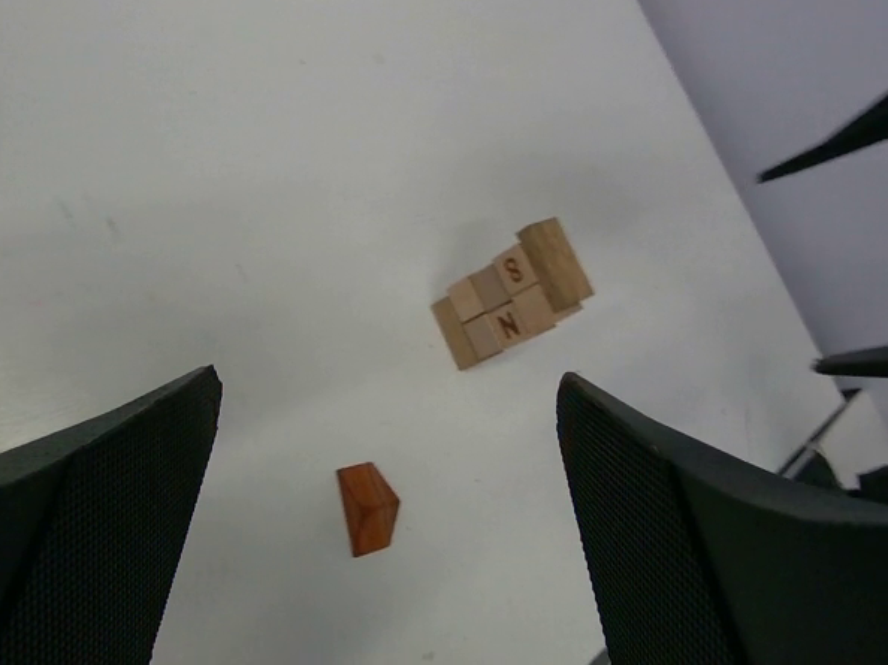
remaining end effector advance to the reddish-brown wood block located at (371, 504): 0.064 m.
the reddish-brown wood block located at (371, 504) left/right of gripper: Left.
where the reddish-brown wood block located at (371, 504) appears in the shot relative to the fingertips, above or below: Below.
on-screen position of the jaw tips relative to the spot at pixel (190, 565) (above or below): Above.
